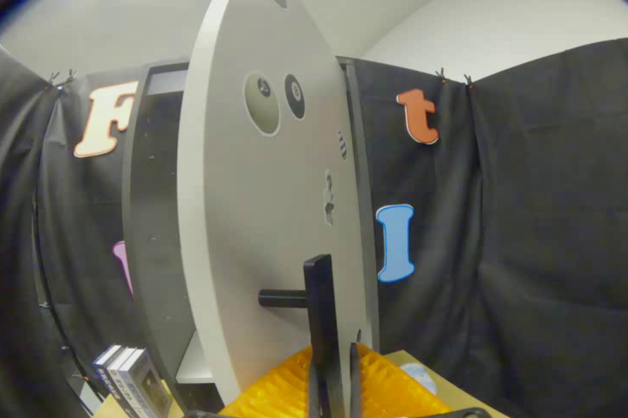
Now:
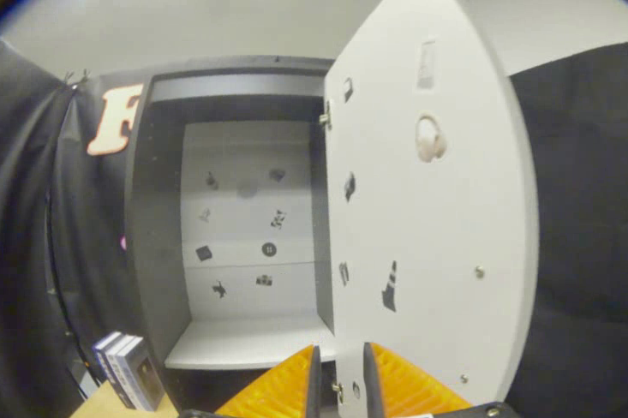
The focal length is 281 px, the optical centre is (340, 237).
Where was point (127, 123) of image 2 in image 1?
[116, 123]
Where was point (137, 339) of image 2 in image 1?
[138, 352]
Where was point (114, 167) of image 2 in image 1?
[103, 169]
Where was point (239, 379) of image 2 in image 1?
hidden
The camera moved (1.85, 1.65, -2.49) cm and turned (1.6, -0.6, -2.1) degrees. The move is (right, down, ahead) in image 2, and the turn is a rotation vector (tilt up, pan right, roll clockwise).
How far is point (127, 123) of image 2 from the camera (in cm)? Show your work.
In image 1: (116, 123)
Lens distortion: too large to triangulate
Depth ≈ 52.3 cm
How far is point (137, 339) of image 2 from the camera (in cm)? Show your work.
In image 1: (138, 352)
Lens distortion: too large to triangulate
Depth ≈ 57.3 cm
